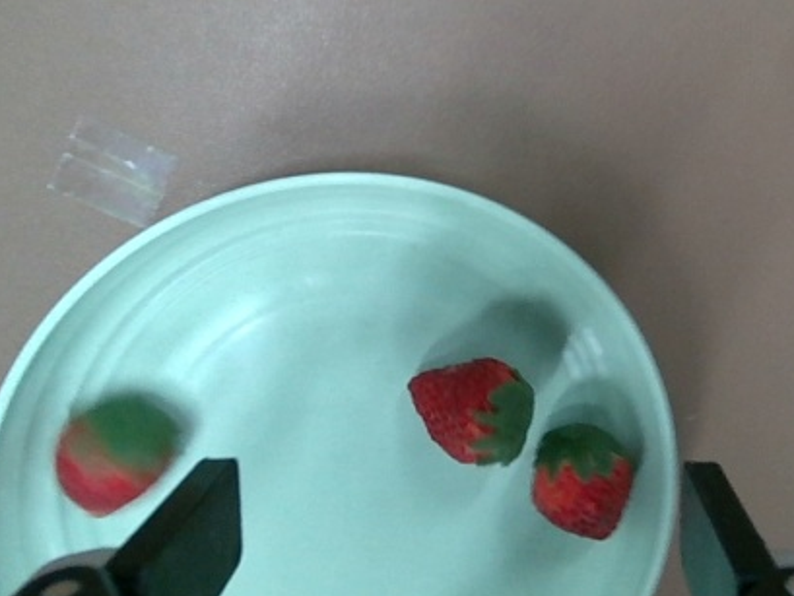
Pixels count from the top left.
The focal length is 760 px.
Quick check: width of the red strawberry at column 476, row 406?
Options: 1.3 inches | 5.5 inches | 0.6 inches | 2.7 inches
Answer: 1.3 inches
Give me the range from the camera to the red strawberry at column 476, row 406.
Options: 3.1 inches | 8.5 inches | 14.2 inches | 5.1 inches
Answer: 8.5 inches
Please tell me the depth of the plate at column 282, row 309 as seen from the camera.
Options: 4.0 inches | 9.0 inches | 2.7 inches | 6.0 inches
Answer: 9.0 inches
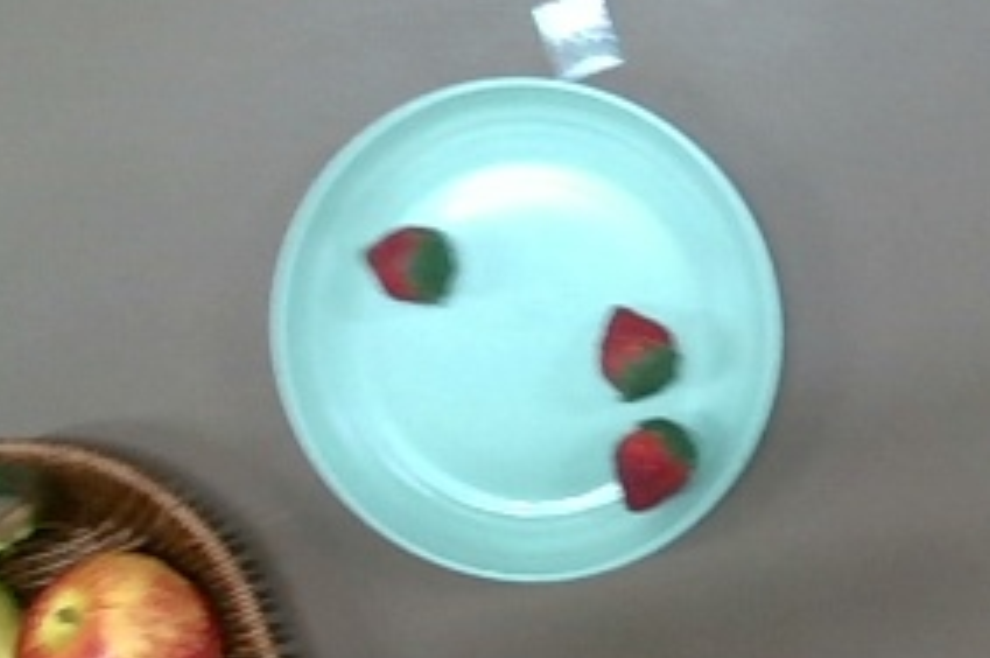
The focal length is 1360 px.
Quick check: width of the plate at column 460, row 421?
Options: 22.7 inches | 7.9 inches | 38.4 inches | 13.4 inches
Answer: 7.9 inches
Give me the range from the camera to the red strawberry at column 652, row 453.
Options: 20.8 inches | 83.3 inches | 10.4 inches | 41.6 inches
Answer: 20.8 inches
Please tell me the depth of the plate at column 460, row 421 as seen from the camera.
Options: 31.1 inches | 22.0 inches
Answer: 22.0 inches
